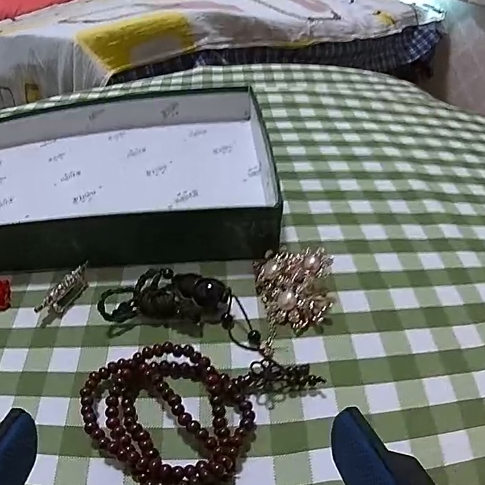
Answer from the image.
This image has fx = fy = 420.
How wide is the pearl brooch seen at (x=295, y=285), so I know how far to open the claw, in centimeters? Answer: The breadth of the pearl brooch seen at (x=295, y=285) is about 3.4 cm.
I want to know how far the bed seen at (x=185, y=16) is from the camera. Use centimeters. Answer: The bed seen at (x=185, y=16) is at a depth of 64.3 cm.
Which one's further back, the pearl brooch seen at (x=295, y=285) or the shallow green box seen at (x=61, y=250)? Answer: In this photo, of the pearl brooch seen at (x=295, y=285) and the shallow green box seen at (x=61, y=250), the more distant one is the shallow green box.
